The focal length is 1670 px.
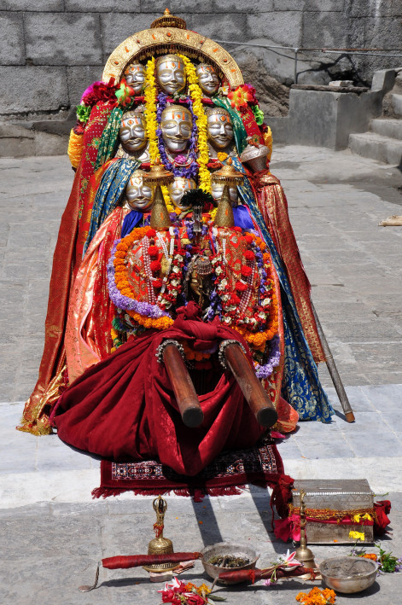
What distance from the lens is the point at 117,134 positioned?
1021 cm

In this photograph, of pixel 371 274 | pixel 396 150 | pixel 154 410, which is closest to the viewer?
pixel 154 410

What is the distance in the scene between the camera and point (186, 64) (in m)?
10.4

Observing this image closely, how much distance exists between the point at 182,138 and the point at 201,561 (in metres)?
3.46

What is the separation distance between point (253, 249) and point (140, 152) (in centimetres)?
118

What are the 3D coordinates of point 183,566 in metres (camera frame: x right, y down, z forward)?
(-0.08, 1.18, 7.44)

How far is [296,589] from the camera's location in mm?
7216

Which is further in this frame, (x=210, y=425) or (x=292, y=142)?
(x=292, y=142)

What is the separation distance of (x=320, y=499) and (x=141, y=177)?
278 centimetres

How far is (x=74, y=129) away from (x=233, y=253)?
6.17 ft

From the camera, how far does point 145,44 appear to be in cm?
1039

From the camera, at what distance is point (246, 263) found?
943cm

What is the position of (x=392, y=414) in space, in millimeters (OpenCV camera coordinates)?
(1191, 697, 10387)

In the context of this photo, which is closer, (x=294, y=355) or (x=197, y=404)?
(x=197, y=404)

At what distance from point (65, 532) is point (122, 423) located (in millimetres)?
1066

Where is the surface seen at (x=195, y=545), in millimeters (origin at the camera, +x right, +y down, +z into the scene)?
(-24, 1149, 7876)

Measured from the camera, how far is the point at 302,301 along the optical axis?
1046cm

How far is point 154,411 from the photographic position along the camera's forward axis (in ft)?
28.5

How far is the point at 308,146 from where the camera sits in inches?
1192

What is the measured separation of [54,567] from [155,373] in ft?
5.11

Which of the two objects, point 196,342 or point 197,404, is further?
point 196,342

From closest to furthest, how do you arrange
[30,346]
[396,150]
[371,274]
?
[30,346] → [371,274] → [396,150]

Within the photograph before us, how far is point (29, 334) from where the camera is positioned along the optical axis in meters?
14.4
